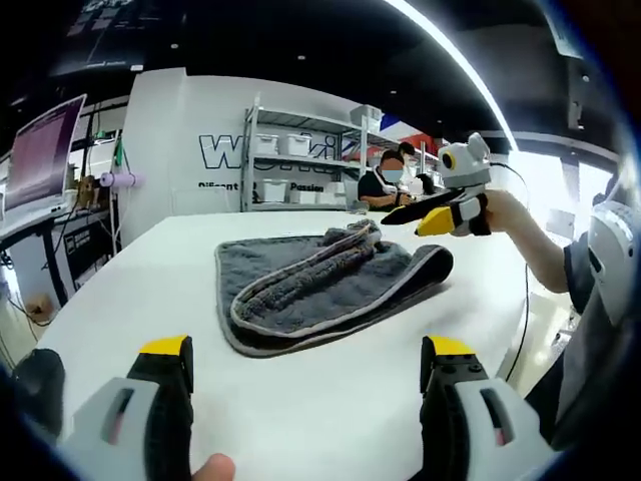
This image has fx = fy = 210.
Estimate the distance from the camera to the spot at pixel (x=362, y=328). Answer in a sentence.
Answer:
It's about 20.8 cm away.
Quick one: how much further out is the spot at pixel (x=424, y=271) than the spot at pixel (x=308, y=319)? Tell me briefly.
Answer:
By about 9.0 cm.
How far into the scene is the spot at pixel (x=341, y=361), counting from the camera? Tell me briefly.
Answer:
Close to 16.1 cm.
